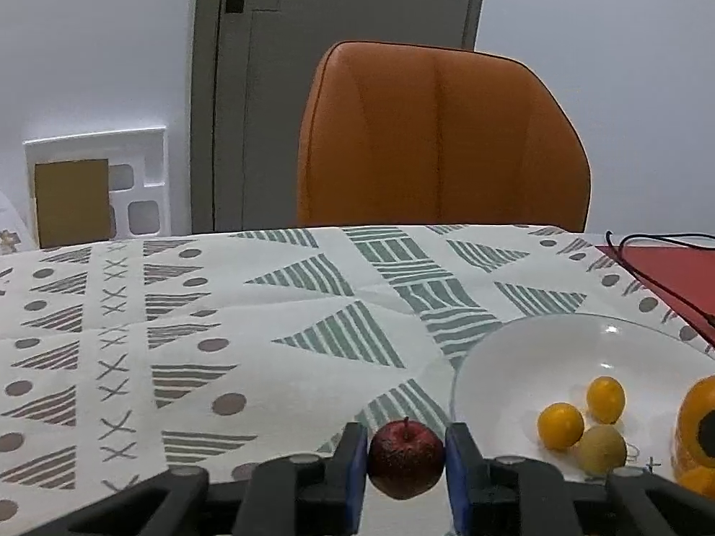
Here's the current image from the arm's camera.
Prompt: Width of the small fruit greater than 54 mm?
Options: Yes | No
Response: No

Prompt: From this vantage point, how far off is the small fruit?
Options: 1142 mm | 432 mm | 702 mm | 266 mm
Response: 266 mm

Prompt: Which is farther out, the small red apple or the white plate?
Options: the small red apple | the white plate
Response: the white plate

